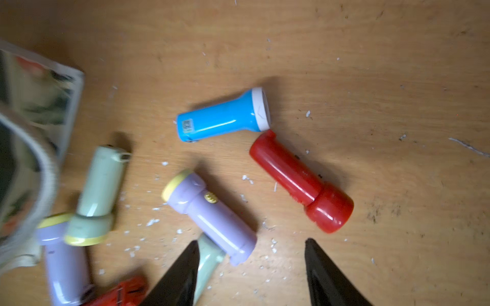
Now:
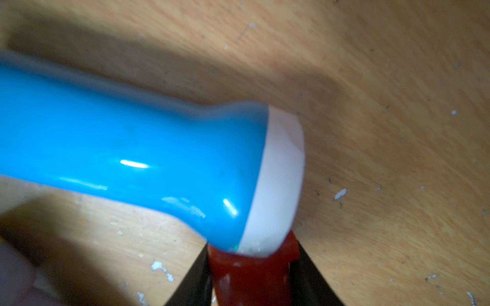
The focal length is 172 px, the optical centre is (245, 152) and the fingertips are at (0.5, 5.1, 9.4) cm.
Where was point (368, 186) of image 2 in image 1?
[319, 104]
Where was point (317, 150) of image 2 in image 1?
[287, 101]
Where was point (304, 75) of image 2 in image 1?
[268, 80]
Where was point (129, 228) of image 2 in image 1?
[229, 162]
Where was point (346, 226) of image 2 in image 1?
[321, 127]
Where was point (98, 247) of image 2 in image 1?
[222, 174]
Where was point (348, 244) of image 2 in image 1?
[328, 135]
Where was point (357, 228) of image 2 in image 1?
[328, 125]
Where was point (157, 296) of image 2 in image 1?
[248, 194]
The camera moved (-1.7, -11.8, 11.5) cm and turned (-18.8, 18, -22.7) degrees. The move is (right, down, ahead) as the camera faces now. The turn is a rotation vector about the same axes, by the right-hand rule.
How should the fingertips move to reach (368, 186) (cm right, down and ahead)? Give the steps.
Match in image 1: (319, 104)
Lens distortion: small, but non-square pixels can throw off triangulation
Estimated depth ≈ 10.1 cm
Right of the camera = (x - centre x) × depth / focal length = (368 - 245) × 10.1 / 172 = 7.2 cm
Down from the camera = (y - centre y) × depth / focal length = (186 - 152) × 10.1 / 172 = 2.0 cm
Offset = (right, down, depth) - fingertips = (7.2, 2.0, 10.1) - (0.5, 5.1, 9.4) = (6.7, -3.1, 0.7) cm
Between the fingers? no
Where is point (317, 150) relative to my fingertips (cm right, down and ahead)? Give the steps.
Match in image 1: (287, 101)
Lens distortion: small, but non-square pixels can throw off triangulation
Estimated depth ≈ 9.2 cm
Right of the camera = (x - centre x) × depth / focal length = (317 - 245) × 9.2 / 172 = 3.9 cm
Down from the camera = (y - centre y) × depth / focal length = (150 - 152) × 9.2 / 172 = -0.1 cm
Offset = (right, down, depth) - fingertips = (3.9, -0.1, 9.2) - (0.5, 5.1, 9.4) = (3.4, -5.2, -0.2) cm
Between the fingers? no
